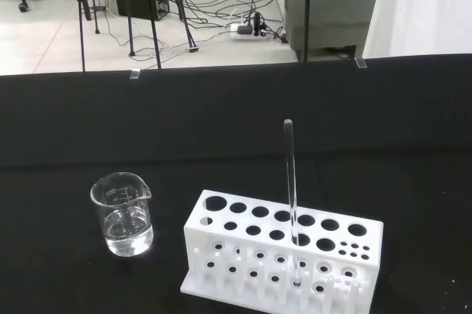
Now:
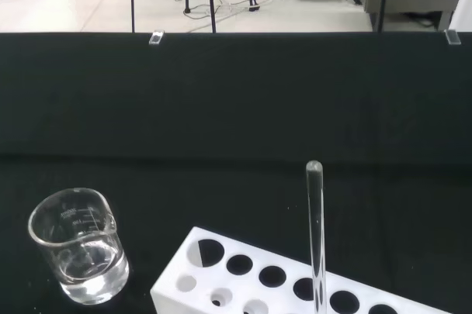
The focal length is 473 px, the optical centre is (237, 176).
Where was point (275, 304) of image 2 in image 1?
[264, 226]
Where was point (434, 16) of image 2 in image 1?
[349, 50]
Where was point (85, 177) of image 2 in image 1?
[104, 177]
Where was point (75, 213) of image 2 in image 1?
[115, 192]
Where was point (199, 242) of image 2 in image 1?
[209, 198]
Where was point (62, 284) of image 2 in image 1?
[110, 242]
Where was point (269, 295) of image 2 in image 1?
[260, 221]
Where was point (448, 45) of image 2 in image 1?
[357, 68]
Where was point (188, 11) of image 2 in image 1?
[133, 54]
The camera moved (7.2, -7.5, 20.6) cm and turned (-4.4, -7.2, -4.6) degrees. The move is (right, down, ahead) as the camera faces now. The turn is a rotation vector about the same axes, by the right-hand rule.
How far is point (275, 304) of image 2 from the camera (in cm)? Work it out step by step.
In image 1: (264, 226)
Lens distortion: small
Without the rotation = (264, 226) rotated by (4.4, 7.2, 4.6) degrees = (321, 194)
Parallax in y = 194 - 304 = -110 px
Pixels from centre = 194 - 176 = 18 px
Depth = (focal length · move down - pixels from centre · move ahead) / parallax = (473 · (-7.5) - 18 · 20.6) / (-110) = (-3547.5 - 370.8) / (-110) = -3918.3 / (-110) = 35.6 cm
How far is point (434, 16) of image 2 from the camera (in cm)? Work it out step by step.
In image 1: (349, 50)
Lens distortion: small
Without the rotation = (349, 50) rotated by (4.4, 7.2, 4.6) degrees = (430, 17)
Parallax in x = 430 - 434 = -4 px, too small to triangulate
Estimated depth ≈ 231.0 cm
